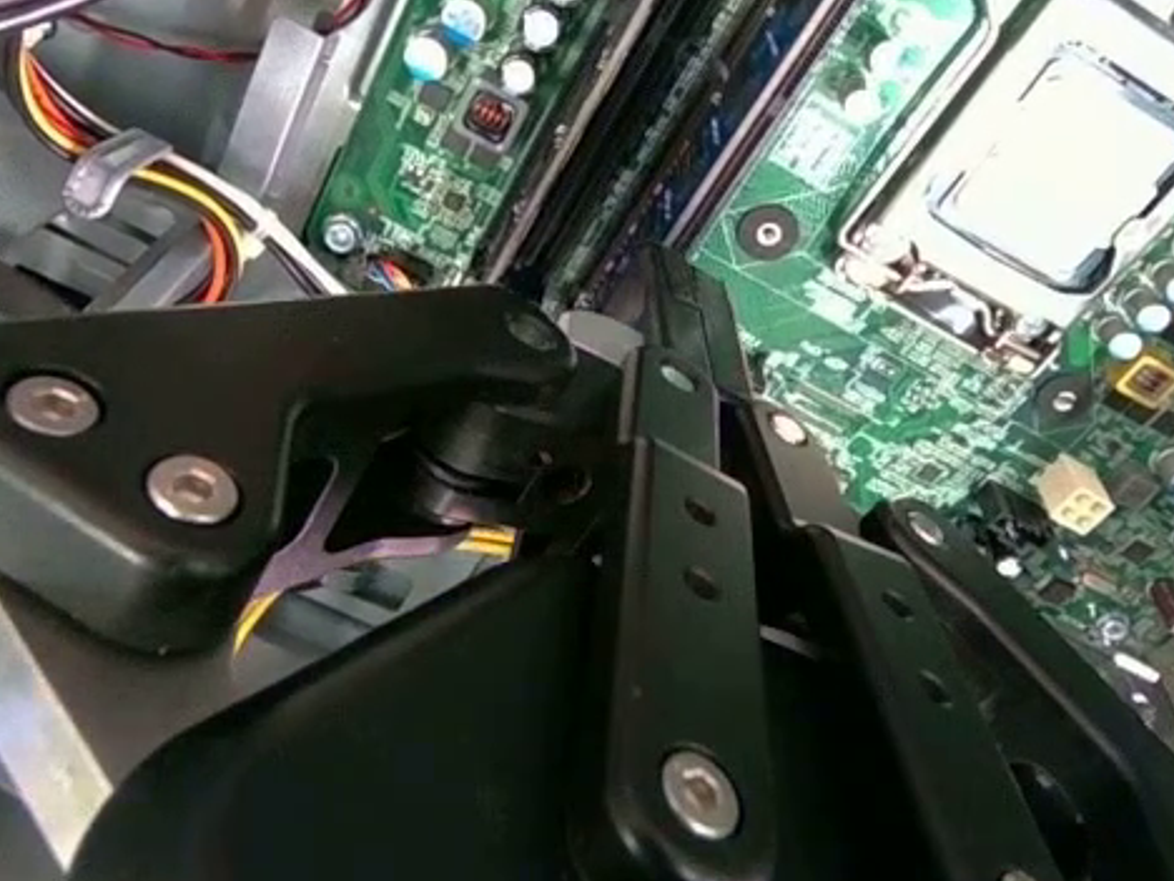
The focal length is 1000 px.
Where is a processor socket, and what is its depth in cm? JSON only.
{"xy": [1082, 116], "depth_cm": 17.4}
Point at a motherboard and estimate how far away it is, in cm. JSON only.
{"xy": [1054, 242], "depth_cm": 18.6}
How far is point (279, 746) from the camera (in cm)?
6.2
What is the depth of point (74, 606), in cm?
7.1
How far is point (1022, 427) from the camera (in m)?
0.215
